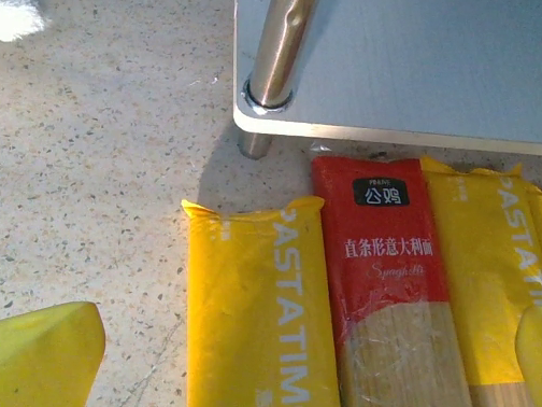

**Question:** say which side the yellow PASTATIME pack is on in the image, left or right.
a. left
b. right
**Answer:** b.

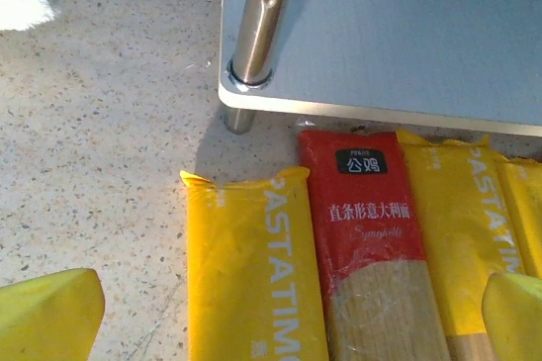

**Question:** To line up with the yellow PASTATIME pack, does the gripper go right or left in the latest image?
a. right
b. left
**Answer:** a.

